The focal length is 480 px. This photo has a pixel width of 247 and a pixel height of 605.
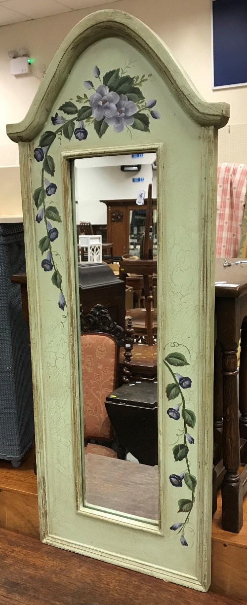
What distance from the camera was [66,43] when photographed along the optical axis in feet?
3.67

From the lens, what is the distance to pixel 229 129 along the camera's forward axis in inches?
149

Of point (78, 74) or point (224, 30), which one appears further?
point (224, 30)

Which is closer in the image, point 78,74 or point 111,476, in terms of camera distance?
point 78,74

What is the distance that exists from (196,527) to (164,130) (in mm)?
960

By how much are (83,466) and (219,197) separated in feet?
7.17

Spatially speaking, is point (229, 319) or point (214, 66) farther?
point (214, 66)

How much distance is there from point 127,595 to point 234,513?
0.34m

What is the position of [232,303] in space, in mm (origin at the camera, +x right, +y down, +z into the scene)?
(264, 4, 1167)

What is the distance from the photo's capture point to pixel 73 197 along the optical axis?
122cm

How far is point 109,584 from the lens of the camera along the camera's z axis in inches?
49.6

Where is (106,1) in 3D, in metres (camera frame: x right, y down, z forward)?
(-0.14, -2.64, 4.21)

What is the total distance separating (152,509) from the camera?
1.27 meters

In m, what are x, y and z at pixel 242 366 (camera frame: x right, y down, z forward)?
(0.41, 0.22, 1.67)

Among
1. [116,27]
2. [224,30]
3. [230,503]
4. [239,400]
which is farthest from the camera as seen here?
[224,30]

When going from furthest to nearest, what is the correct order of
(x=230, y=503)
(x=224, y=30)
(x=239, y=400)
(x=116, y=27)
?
1. (x=224, y=30)
2. (x=239, y=400)
3. (x=230, y=503)
4. (x=116, y=27)

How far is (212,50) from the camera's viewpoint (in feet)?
12.6

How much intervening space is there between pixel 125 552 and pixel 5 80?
4.70 metres

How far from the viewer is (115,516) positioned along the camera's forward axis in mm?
1309

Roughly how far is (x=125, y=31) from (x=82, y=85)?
0.51ft

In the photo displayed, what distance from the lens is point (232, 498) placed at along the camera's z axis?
1.26 meters

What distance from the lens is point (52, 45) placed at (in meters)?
4.55

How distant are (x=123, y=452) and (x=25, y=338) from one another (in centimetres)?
56
